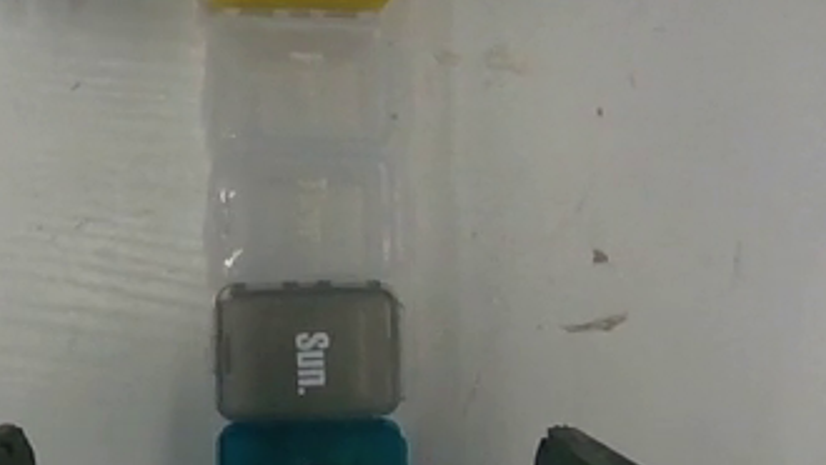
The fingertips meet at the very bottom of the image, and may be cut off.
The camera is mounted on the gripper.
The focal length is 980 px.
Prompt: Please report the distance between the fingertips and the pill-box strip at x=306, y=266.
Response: about 0.066 metres

